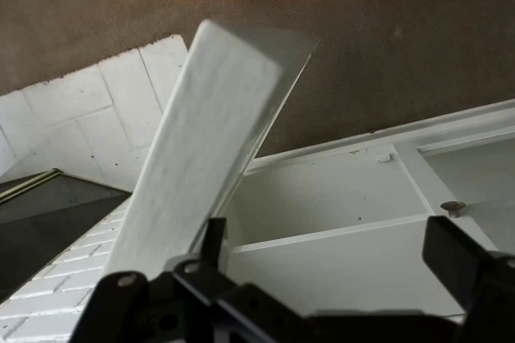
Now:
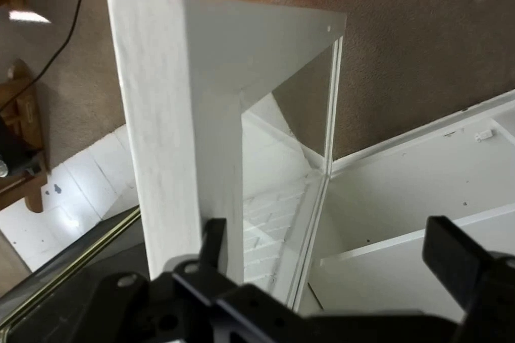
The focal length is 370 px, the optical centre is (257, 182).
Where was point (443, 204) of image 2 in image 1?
[340, 216]
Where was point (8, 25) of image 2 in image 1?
out of view
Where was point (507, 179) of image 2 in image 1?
[397, 201]
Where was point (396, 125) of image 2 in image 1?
[310, 136]
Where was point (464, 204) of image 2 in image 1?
[358, 219]
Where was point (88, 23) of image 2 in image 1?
out of view
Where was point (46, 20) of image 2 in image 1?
out of view
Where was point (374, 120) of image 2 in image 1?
[292, 127]
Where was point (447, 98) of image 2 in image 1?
[358, 118]
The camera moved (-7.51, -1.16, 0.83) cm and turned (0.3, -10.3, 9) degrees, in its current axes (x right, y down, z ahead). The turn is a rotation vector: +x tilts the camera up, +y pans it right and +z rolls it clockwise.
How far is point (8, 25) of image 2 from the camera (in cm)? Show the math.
Match in image 1: out of view, so can't triangulate
Estimated depth ~ 145.2 cm
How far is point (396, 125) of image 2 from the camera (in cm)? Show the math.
Match in image 1: (310, 136)
Lens distortion: small
Without the rotation = (310, 136) rotated by (-0.3, 10.3, -9) degrees = (372, 123)
Disparity in x = 372 - 396 = -24 px
Pixels from centre = 372 - 257 = 115 px
Depth = (focal length * move right - pixels from centre * move ahead) / disparity = (370 * (-7.51) - 115 * 0.83) / (-24) = (-2778.7 - 95.45) / (-24) = -2874.15 / (-24) = 119.8 cm
